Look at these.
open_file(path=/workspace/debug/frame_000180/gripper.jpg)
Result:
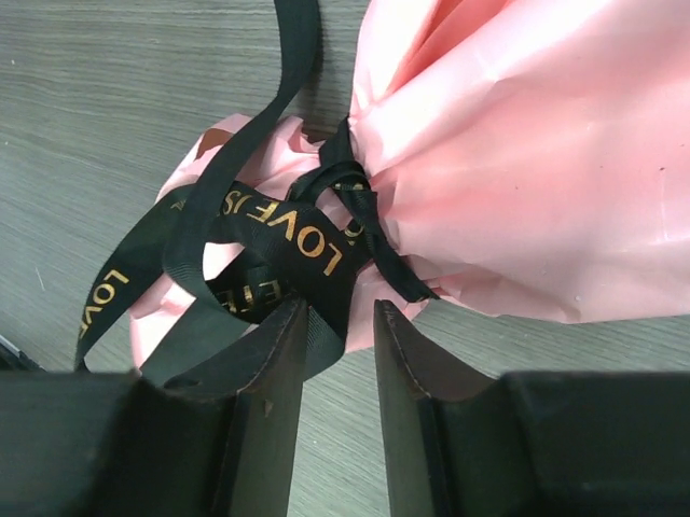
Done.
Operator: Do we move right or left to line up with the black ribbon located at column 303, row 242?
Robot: left
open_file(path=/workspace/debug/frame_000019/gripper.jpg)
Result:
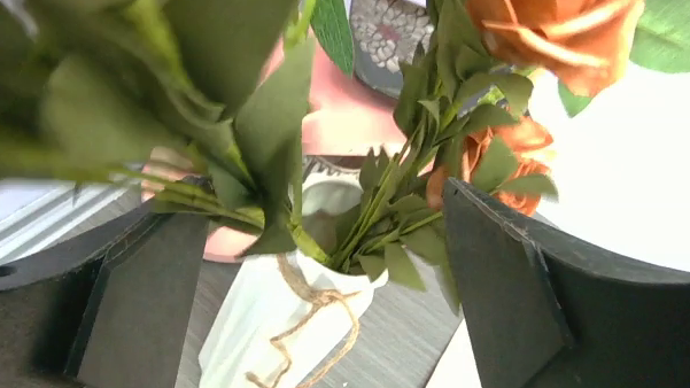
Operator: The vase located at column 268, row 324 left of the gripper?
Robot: Yes
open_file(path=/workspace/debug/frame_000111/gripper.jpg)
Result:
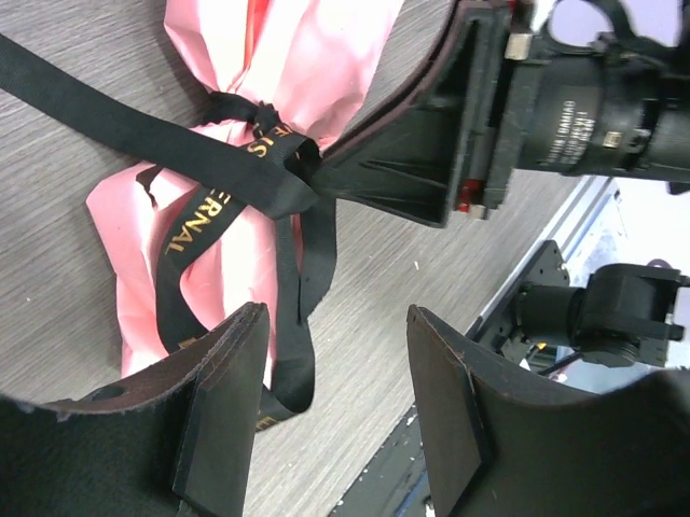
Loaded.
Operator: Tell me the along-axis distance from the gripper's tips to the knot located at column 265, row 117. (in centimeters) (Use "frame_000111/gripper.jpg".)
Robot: 12.3
